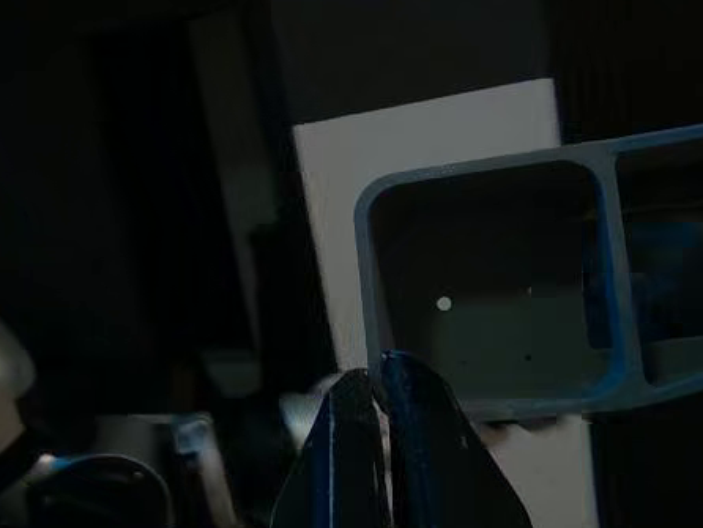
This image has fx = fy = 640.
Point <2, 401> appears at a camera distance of 29cm.
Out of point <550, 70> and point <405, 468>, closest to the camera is point <405, 468>.
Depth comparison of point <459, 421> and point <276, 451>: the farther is point <276, 451>.
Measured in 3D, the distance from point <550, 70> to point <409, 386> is 49cm.
